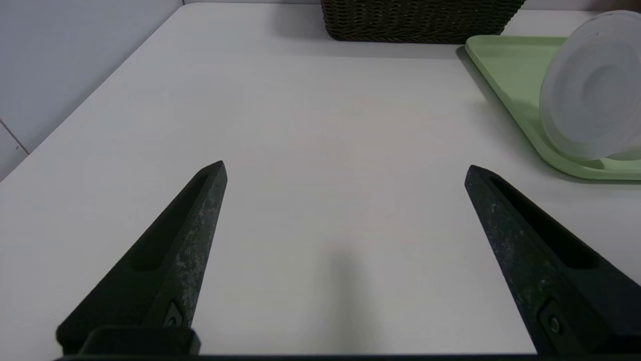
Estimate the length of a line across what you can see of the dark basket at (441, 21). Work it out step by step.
Actual span: about 23.3 cm
Opposite edges: (325, 21), (508, 21)
Span in pixels = 508 - 325 = 183 px
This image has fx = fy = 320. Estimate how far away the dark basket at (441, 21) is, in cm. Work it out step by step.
Distance = focal length * actual span / span in pixels = 320 * 23.3 / 183 = 40.7 cm
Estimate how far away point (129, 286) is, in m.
0.069
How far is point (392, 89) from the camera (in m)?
0.345
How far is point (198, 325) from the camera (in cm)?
16.9
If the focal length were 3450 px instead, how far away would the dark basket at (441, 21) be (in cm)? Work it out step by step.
Distance = focal length * actual span / span in pixels = 3450 * 23.3 / 183 = 439.3 cm
